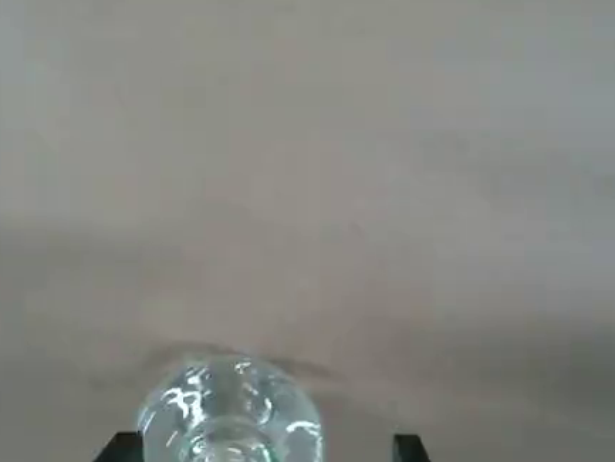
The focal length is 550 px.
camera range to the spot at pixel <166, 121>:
0.253 meters
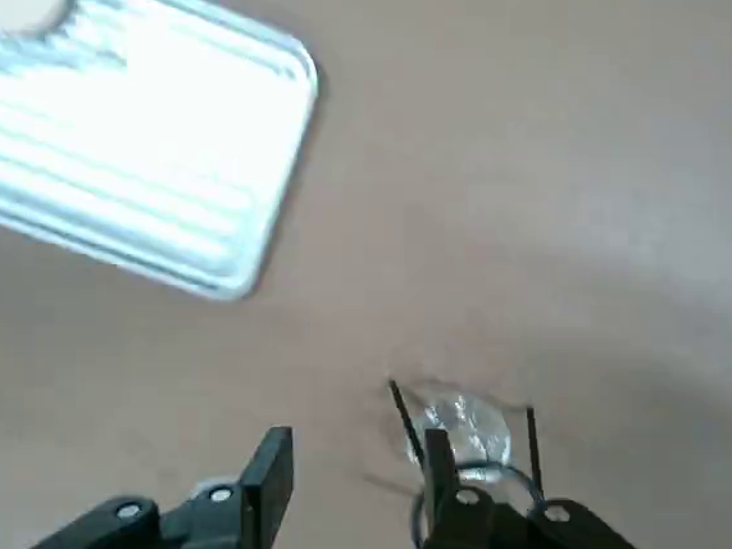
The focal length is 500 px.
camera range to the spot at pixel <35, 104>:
0.379 meters
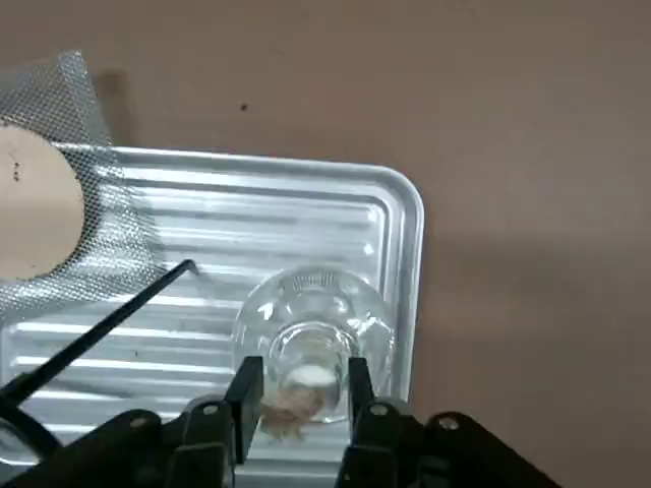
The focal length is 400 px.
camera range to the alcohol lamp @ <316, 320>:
0.178 meters
